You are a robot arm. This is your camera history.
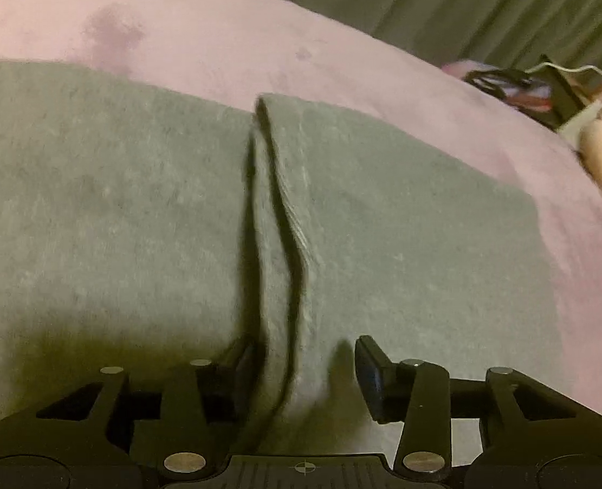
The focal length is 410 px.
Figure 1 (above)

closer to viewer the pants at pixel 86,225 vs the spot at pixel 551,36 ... The pants at pixel 86,225
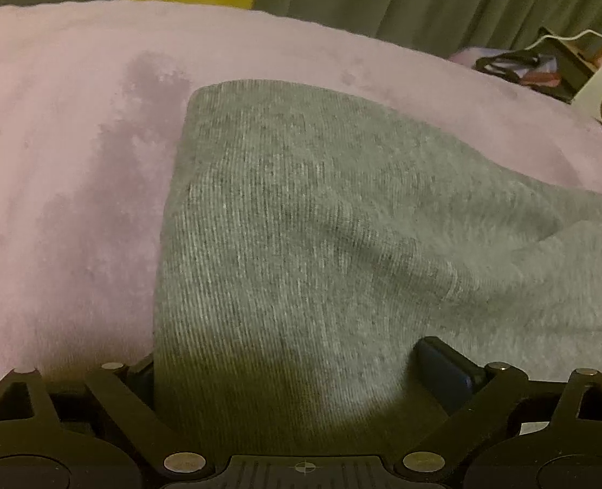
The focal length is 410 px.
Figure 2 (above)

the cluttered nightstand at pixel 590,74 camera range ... 96 centimeters
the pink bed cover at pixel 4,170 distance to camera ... 16 centimeters
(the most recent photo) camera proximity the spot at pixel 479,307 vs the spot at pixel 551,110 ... The spot at pixel 479,307
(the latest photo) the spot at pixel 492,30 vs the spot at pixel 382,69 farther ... The spot at pixel 492,30
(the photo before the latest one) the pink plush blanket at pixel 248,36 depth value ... 30 centimeters
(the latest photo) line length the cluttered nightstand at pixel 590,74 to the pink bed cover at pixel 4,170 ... 141 centimeters
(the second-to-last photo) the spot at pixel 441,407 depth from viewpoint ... 8 centimeters
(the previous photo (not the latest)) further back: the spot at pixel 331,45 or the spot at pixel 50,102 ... The spot at pixel 331,45
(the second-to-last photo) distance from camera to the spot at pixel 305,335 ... 15 centimeters
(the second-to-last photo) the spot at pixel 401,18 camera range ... 105 centimeters
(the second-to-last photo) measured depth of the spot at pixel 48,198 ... 14 centimeters
